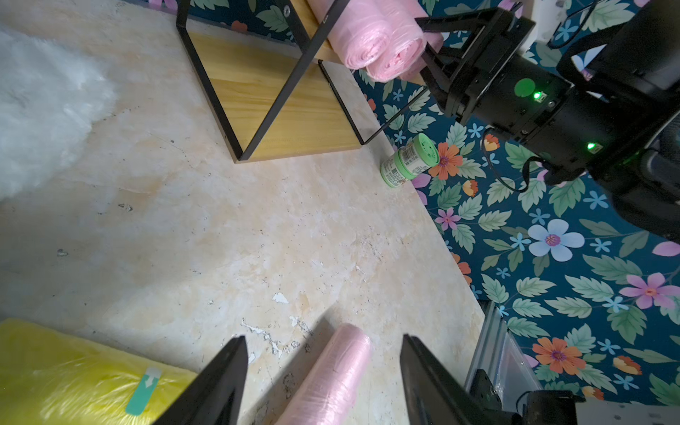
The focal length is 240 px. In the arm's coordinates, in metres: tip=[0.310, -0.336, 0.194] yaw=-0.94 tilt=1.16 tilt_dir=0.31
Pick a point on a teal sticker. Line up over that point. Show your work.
Teal sticker: at (146, 390)
Spot straight below the gripper: (212, 368)
Offset right in the image: about -0.049 m
Offset up in the image: about -0.014 m
Image right, in the arm's axes = (cos(yaw), sin(yaw)) = (cos(-0.94), sin(-0.94)) = (0.590, -0.808)
Image up, in the arm's axes = (-sin(yaw), cos(yaw)) = (0.808, 0.590)
Move = offset right * image right + offset up * image up = -0.049 * (0.590, -0.808) + (-0.014) * (0.808, 0.590) = (-0.040, 0.031) m
New position = tip + move = (0.310, -0.336) + (-0.040, 0.031) = (0.270, -0.305) m
Distance to move = sqrt((-0.040)^2 + 0.031^2) = 0.051 m
Lined up already (within 0.02 m)? 0.051 >= 0.02, so no
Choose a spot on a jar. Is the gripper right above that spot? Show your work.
Jar: at (409, 162)
Spot straight below the gripper: (212, 368)
Offset right in the image: about 0.275 m
Offset up in the image: about 0.341 m
Image right, in the arm's axes = (cos(yaw), sin(yaw)) = (cos(-0.94), sin(-0.94)) = (0.590, -0.808)
Image up, in the arm's axes = (-sin(yaw), cos(yaw)) = (0.808, 0.590)
Move = offset right * image right + offset up * image up = 0.275 * (0.590, -0.808) + 0.341 * (0.808, 0.590) = (0.438, -0.021) m
New position = tip + move = (0.310, -0.336) + (0.438, -0.021) = (0.748, -0.357) m
Distance to move = sqrt(0.438^2 + (-0.021)^2) = 0.439 m
Lined up (within 0.02 m)? 0.439 >= 0.02, so no
